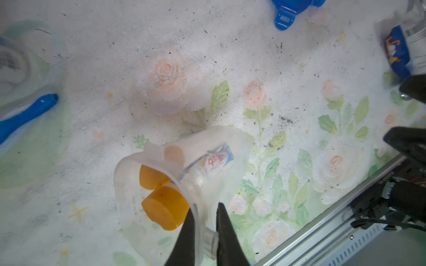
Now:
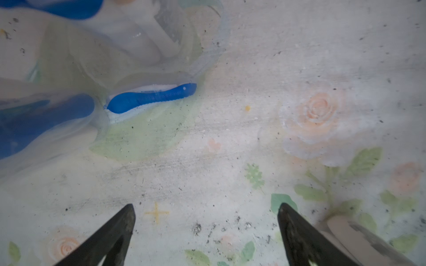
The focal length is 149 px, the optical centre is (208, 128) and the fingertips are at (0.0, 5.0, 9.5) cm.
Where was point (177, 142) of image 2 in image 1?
[65, 147]
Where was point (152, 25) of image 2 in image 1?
out of view
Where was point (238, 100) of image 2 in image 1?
[100, 92]
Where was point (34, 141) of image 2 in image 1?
out of view
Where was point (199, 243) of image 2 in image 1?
[128, 218]
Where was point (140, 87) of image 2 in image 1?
[3, 116]
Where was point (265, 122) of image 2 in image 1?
[130, 99]
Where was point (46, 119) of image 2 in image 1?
out of view
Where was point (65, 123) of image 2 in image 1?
out of view
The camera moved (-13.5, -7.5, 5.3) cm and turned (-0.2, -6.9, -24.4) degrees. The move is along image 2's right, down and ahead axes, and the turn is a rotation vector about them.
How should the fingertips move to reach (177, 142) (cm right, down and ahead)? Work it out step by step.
In image 1: (65, 147)
Lens distortion: small
Corrected for the turn = (65, 147) rotated by (0.2, 6.9, 24.4) degrees = (100, 93)
Disparity in x = 100 − 177 = -77 px
Pixels from centre = 100 − 208 = -108 px
Depth = (focal length × move right − pixels from centre × move ahead) ÷ disparity = (149 × (-13.5) − (-108) × 5.3) ÷ (-77) = (-2011.5 − (-572.4)) ÷ (-77) = -1439.1 ÷ (-77) = 18.7 cm
Right of the camera ≈ -3.9 cm
Down from the camera ≈ 1.6 cm
From the fingertips = (right, down, depth) − fingertips = (-3.9, 1.6, 18.7) − (0.0, 5.0, 9.5) = (-3.9, -3.4, 9.2) cm
Between the fingers? no
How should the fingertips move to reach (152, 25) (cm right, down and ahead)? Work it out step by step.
In image 1: out of view, so can't triangulate
Depth ≈ 9.5 cm
Right of the camera ≈ -3.6 cm
Down from the camera ≈ -6.2 cm
From the fingertips = (right, down, depth) − fingertips = (-3.6, -6.2, 9.5) − (0.0, 5.0, 9.5) = (-3.6, -11.2, 0.0) cm
Between the fingers? no
